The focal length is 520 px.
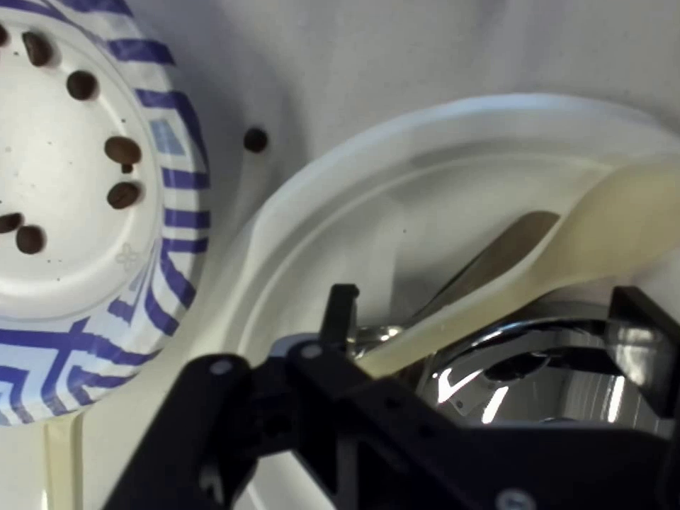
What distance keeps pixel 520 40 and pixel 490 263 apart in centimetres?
7.1

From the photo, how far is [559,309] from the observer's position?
16.8 cm

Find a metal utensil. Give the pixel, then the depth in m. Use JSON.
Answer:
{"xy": [515, 241], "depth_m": 0.166}

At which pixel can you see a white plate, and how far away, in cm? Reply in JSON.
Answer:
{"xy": [494, 117], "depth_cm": 14.7}

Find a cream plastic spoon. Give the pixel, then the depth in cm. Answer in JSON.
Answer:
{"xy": [628, 219], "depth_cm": 15.7}

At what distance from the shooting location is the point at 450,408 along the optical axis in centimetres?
18.0

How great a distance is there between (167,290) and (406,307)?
0.078m

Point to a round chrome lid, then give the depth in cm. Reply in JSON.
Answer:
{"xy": [564, 383], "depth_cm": 17.3}

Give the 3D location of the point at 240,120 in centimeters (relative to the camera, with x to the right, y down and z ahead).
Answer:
(-3.2, -4.4, 17.2)

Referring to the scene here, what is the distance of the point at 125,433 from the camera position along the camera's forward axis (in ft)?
0.687

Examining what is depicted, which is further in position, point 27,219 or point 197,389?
point 27,219

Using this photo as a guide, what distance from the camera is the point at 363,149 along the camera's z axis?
15.5cm

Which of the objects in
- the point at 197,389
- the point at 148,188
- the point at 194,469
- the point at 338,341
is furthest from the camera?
the point at 148,188

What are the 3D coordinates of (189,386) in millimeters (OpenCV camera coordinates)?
(-30, 26, 107)

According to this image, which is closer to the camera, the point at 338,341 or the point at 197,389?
the point at 197,389

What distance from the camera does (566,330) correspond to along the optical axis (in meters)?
0.166

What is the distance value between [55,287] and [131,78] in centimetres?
8.9

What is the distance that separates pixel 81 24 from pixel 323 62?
0.217 ft

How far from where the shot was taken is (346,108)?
0.169 m

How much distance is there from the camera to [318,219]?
0.163m

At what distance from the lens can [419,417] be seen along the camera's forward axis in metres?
0.088
